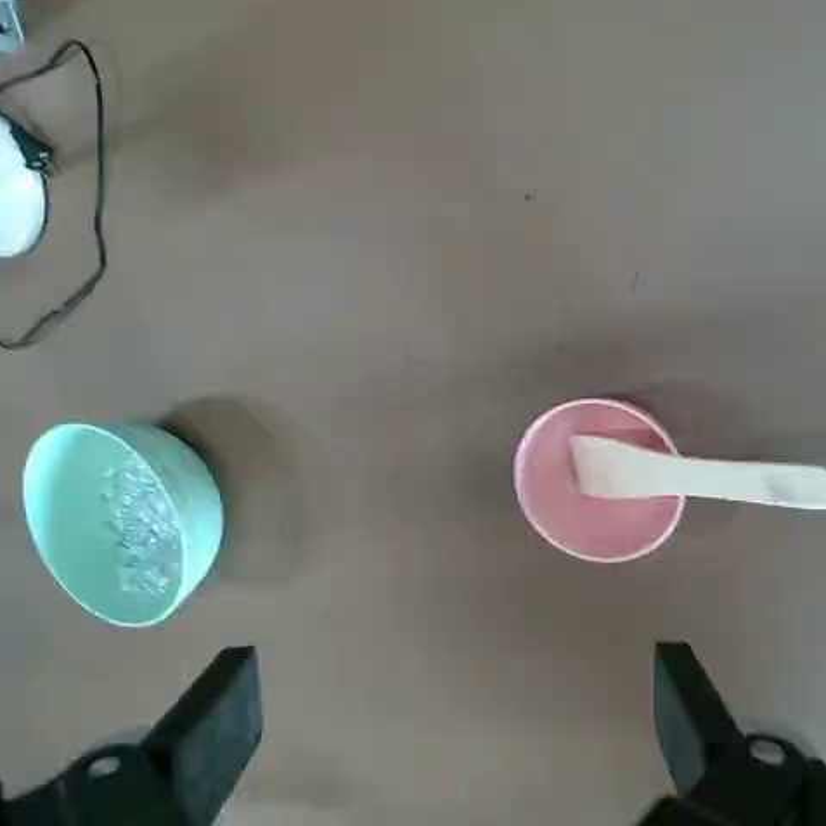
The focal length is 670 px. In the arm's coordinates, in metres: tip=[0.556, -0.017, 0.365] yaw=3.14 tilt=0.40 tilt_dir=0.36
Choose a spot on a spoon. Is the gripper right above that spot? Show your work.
Spoon: at (613, 470)
Where the gripper would land: (676, 369)
Error right in the picture ≈ -0.037 m
Error up in the picture ≈ -0.071 m
Picture right, in the arm's axes = (cos(yaw), sin(yaw)) = (cos(3.14), sin(3.14)) = (-1.000, 0.002)
Picture up, in the arm's axes = (-sin(yaw), cos(yaw)) = (-0.002, -1.000)
Move = error right × picture right + error up × picture up = -0.037 × (-1.000, 0.002) + (-0.071) × (-0.002, -1.000) = (0.037, 0.071) m
Goal = tip + move = (0.556, -0.017) + (0.037, 0.071) = (0.593, 0.054) m
Distance to move = √(0.037² + 0.071²) = 0.080 m
Lined up (within 0.02 m)? 0.080 ≥ 0.02, so no
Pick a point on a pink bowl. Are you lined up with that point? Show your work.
Pink bowl: at (594, 530)
Where the gripper would land: (676, 369)
Error right in the picture ≈ -0.048 m
Error up in the picture ≈ -0.117 m
Picture right, in the arm's axes = (cos(yaw), sin(yaw)) = (cos(3.14), sin(3.14)) = (-1.000, 0.002)
Picture up, in the arm's axes = (-sin(yaw), cos(yaw)) = (-0.002, -1.000)
Move = error right × picture right + error up × picture up = -0.048 × (-1.000, 0.002) + (-0.117) × (-0.002, -1.000) = (0.048, 0.117) m
Goal = tip + move = (0.556, -0.017) + (0.048, 0.117) = (0.604, 0.100) m
Distance to move = √(0.048² + 0.117²) = 0.126 m
Lined up (within 0.02 m)? 0.126 ≥ 0.02, so no
